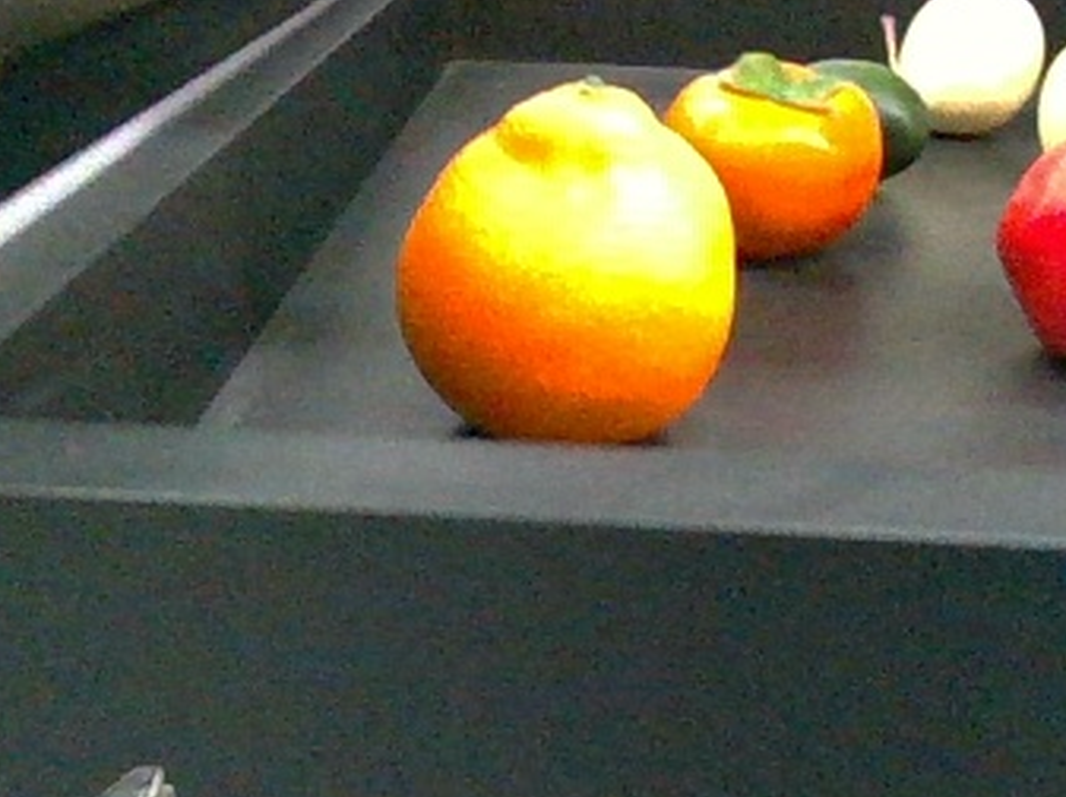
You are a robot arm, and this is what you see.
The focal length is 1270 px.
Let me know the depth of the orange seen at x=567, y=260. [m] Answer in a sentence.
The camera sees the orange seen at x=567, y=260 at a depth of 0.285 m.

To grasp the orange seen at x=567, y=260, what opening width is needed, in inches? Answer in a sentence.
In reality, the orange seen at x=567, y=260 is 3.4 in wide.

